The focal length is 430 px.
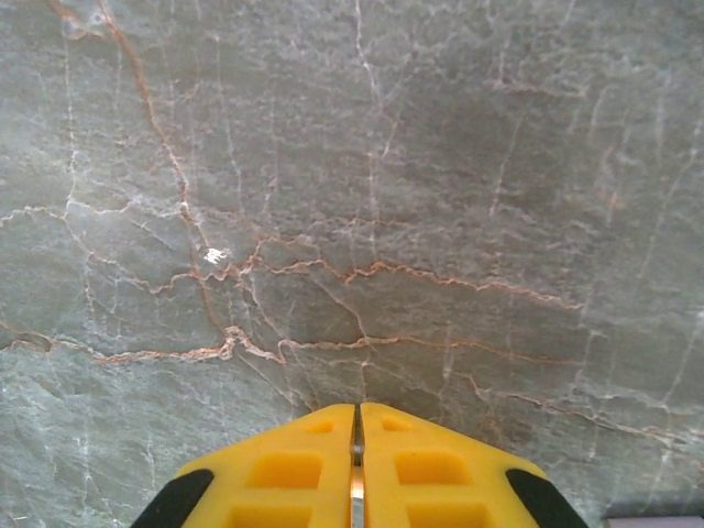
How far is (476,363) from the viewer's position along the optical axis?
8.2 centimetres

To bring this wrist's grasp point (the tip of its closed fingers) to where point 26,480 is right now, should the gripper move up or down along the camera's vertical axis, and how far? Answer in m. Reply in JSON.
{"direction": "down", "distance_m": 0.033}

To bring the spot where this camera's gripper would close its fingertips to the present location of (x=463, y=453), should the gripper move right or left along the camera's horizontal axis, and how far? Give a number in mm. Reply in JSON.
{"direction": "right", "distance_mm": 17}

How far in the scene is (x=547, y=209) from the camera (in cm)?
7.0

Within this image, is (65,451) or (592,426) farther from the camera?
(65,451)

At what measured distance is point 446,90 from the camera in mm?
68

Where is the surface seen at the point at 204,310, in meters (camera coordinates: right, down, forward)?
(-0.033, 0.011, 0.094)

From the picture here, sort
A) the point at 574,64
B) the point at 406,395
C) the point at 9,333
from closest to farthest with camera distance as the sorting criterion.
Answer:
the point at 574,64 < the point at 406,395 < the point at 9,333

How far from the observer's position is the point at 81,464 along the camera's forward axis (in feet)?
0.41

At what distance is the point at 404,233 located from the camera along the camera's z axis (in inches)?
3.03

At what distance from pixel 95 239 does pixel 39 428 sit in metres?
0.07

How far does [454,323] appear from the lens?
80 millimetres

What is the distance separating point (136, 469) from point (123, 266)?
6.2 centimetres

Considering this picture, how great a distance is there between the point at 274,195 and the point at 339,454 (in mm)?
47

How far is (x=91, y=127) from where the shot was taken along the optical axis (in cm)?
8.6

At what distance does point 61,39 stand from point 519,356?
0.344 feet

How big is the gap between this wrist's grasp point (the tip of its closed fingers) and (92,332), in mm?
68

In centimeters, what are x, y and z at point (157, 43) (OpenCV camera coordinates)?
(-3.6, -3.9, 7.6)

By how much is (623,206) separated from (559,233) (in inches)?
0.39

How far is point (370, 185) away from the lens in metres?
0.08

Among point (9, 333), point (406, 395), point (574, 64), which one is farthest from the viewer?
point (9, 333)

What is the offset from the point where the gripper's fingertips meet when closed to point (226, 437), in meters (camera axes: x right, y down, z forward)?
(-0.032, 0.008, 0.012)

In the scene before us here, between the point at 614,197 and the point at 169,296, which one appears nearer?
the point at 614,197

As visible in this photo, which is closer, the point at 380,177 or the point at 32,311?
the point at 380,177

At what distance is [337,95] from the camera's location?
7.2 cm

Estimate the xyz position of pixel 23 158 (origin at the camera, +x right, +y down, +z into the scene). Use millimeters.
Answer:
(-72, -22, 92)
